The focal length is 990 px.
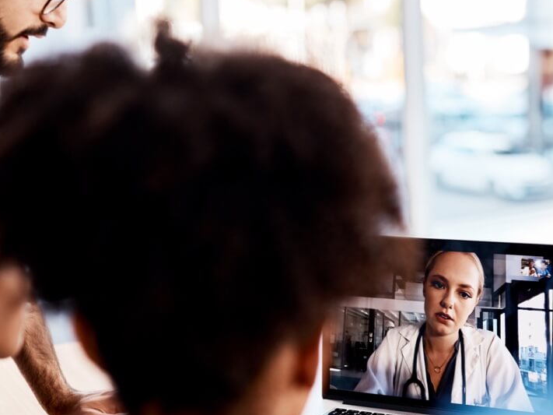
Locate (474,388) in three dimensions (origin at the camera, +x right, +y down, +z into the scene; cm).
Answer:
(26, 24, 128)

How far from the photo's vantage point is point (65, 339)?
236 cm

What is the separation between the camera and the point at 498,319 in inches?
50.6

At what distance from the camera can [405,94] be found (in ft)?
17.2

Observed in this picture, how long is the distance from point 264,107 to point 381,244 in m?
0.13

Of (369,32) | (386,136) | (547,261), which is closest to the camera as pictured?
(386,136)

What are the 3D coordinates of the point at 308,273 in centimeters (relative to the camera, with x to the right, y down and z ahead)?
(2, 4, 58)

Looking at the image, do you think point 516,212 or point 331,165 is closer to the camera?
point 331,165

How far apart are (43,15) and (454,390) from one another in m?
0.88

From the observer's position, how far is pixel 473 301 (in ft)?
4.29

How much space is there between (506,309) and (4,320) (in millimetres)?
645

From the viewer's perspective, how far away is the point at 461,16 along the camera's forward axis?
554 cm

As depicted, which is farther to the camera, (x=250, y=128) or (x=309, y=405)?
(x=309, y=405)

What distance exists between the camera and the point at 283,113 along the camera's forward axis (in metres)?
0.57

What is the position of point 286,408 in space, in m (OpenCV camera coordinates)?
(0.01, 0.13, 0.63)

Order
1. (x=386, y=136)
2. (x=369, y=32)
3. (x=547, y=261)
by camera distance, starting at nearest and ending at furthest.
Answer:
(x=386, y=136) < (x=547, y=261) < (x=369, y=32)

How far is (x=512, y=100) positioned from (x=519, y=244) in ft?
15.3

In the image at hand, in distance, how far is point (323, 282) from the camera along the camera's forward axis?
23.3 inches

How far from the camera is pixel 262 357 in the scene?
1.94 ft

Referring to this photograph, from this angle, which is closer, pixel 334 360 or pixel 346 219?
pixel 346 219

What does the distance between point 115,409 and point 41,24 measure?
0.64 metres

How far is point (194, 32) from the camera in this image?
2.27 feet

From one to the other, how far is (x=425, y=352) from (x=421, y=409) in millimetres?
77
